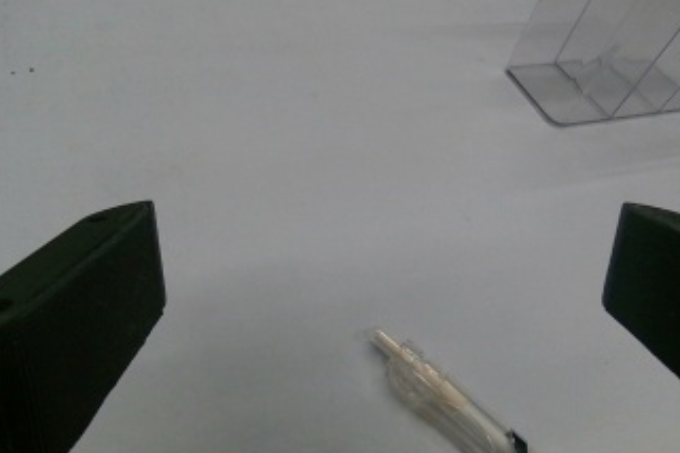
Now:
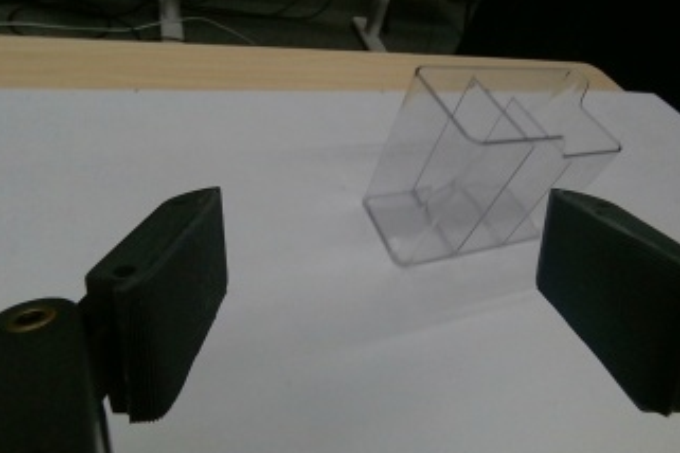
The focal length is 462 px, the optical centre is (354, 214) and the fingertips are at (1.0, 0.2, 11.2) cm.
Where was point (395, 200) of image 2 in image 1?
[539, 70]
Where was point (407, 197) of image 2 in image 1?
[551, 69]
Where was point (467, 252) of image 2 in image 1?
[622, 117]
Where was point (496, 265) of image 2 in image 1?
[654, 130]
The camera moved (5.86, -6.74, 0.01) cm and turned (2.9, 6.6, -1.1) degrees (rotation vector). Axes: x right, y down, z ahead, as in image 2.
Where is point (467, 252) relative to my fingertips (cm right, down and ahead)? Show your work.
In image 1: (622, 117)
Lens distortion: small
Corrected for the turn = (622, 117) rotated by (-2.9, -6.6, 1.1) degrees = (555, 150)
Shift in y = 150 − 252 = -102 px
Pixels from centre = 150 − 214 = -64 px
Depth = (focal length × move down − pixels from centre × move ahead) / shift = (462 × (-6.74) − (-64) × 0.01) / (-102) = (-3113.88 − (-0.64)) / (-102) = -3113.24 / (-102) = 30.5 cm
Right of the camera = (x − centre x) × depth / focal length = (467 − 354) × 30.5 / 462 = 7.5 cm
Down from the camera = (y − centre y) × depth / focal length = (252 − 214) × 30.5 / 462 = 2.5 cm
Offset = (right, down, depth) − fingertips = (7.5, 2.5, 30.5) − (1.0, 0.2, 11.2) = (6.5, 2.3, 19.3) cm
Would the fingertips close on that exact spot? no
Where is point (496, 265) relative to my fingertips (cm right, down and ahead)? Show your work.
In image 1: (654, 130)
Lens distortion: small
Corrected for the turn = (654, 130) rotated by (-2.9, -6.6, 1.1) degrees = (583, 163)
Shift in y = 163 − 265 = -102 px
Pixels from centre = 163 − 214 = -51 px
Depth = (focal length × move down − pixels from centre × move ahead) / shift = (462 × (-6.74) − (-51) × 0.01) / (-102) = (-3113.88 − (-0.51)) / (-102) = -3113.37 / (-102) = 30.5 cm
Right of the camera = (x − centre x) × depth / focal length = (496 − 354) × 30.5 / 462 = 9.4 cm
Down from the camera = (y − centre y) × depth / focal length = (265 − 214) × 30.5 / 462 = 3.4 cm
Offset = (right, down, depth) − fingertips = (9.4, 3.4, 30.5) − (1.0, 0.2, 11.2) = (8.4, 3.2, 19.3) cm
Would the fingertips close on that exact spot? no
